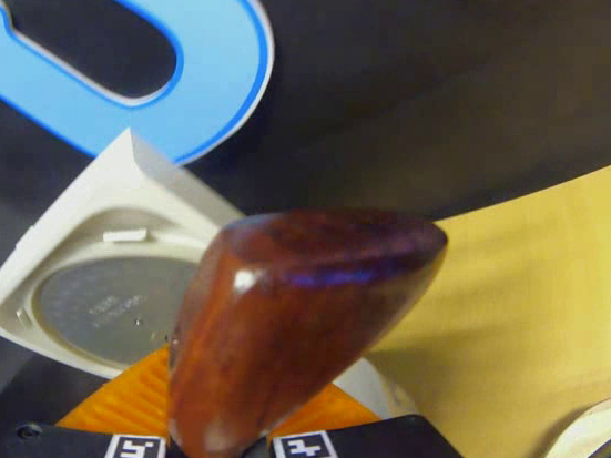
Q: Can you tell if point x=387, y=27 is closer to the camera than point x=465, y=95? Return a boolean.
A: True
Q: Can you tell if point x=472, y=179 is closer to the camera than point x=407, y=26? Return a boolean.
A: False
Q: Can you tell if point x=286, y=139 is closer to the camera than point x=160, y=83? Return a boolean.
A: False
